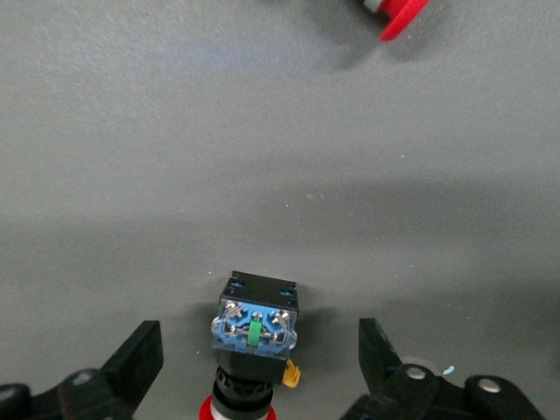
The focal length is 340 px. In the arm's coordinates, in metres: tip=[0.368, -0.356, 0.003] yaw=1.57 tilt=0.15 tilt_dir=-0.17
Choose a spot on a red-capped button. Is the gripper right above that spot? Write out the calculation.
Red-capped button: pixel (252, 336)
Spot straight below the gripper: (261, 341)
Gap right in the image ~ -0.002 m
Gap up in the image ~ 0.013 m
Image right, in the arm's axes = (cos(yaw), sin(yaw)) = (cos(1.57), sin(1.57)) = (0.001, 1.000)
Image up, in the arm's axes = (-sin(yaw), cos(yaw)) = (-1.000, 0.001)
Move = gap right * image right + gap up * image up = -0.002 * (0.001, 1.000) + 0.013 * (-1.000, 0.001) = (-0.013, -0.002) m
Target = tip + move = (0.368, -0.356) + (-0.013, -0.002) = (0.355, -0.358) m
Distance to move = sqrt((-0.013)**2 + (-0.002)**2) = 0.013 m
Lined up (within 0.02 m)? 0.013 < 0.02, so yes
